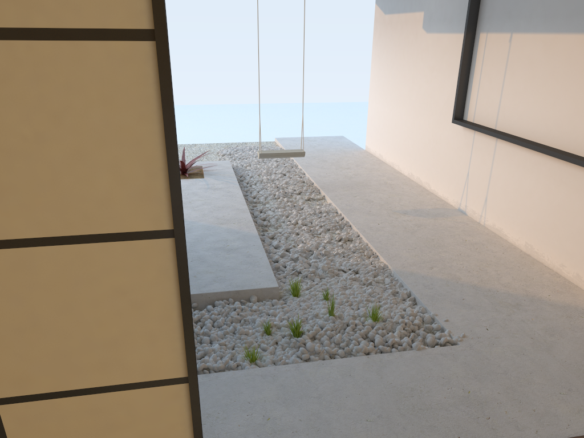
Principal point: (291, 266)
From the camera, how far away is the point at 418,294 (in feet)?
10.2

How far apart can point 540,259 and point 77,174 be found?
3552 mm

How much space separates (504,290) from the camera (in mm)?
3179

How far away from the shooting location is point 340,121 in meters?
13.5

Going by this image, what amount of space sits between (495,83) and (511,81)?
0.21 metres

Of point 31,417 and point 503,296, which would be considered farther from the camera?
point 503,296

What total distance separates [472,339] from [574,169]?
1406 millimetres

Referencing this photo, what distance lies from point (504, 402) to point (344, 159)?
183 inches

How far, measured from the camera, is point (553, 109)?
3301 millimetres

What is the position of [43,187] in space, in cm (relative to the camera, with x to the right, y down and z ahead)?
(-33, -10, 66)

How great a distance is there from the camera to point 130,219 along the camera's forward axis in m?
0.70

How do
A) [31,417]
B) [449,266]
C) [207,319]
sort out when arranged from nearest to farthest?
1. [31,417]
2. [207,319]
3. [449,266]

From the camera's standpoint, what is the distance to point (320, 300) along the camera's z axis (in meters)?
3.08

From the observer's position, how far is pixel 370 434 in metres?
2.03

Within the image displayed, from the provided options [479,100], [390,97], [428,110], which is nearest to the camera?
[479,100]

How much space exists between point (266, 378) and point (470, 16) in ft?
11.2

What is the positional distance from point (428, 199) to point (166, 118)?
14.8ft

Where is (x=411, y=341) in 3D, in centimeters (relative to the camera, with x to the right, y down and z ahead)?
(65, 41, 273)

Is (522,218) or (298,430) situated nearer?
(298,430)

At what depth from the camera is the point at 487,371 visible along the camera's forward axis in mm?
2411

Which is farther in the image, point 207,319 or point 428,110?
point 428,110

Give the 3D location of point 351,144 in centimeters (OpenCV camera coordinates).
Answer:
(86, -178, 729)

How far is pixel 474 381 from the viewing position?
2.34 m
